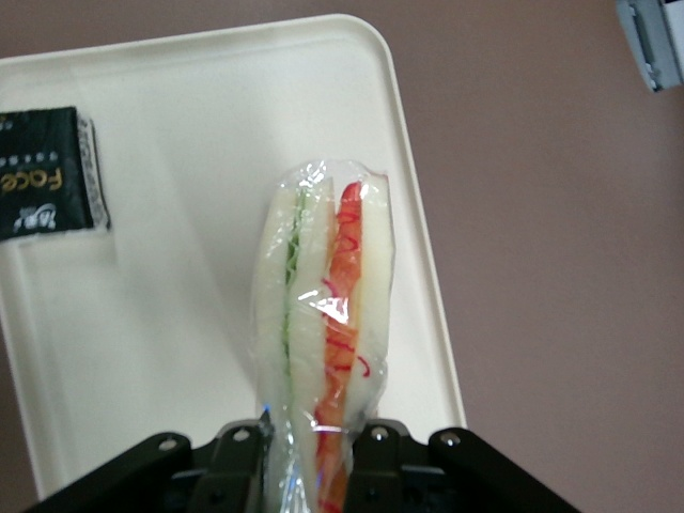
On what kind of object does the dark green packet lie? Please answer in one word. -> Tray
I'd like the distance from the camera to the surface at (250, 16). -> 0.272 metres
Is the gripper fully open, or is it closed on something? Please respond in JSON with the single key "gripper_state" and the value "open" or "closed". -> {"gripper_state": "closed"}
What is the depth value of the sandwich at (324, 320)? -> 0.127 metres
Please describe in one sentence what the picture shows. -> A black two-fingered gripper holds a sandwich in clear plastic wrapping above a pale tray, on which a dark packet with gold lettering also lies, against a brownish surface.
